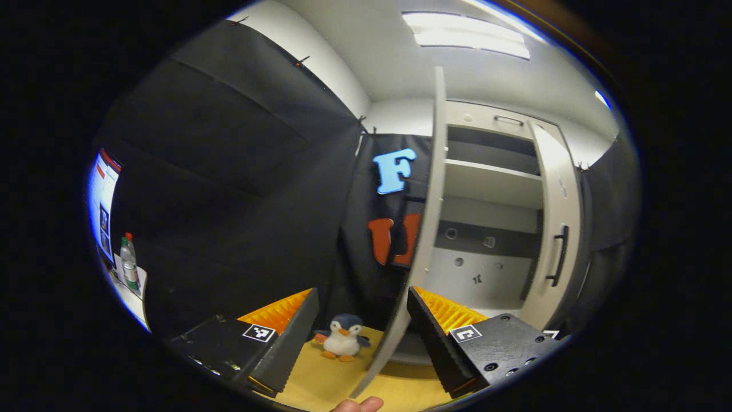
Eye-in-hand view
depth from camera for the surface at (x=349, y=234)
about 1156 millimetres
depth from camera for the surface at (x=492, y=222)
about 579 millimetres
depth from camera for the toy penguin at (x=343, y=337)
about 468 millimetres
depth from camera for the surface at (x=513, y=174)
about 381 millimetres
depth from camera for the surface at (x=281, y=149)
about 680 millimetres
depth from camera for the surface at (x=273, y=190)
about 697 millimetres
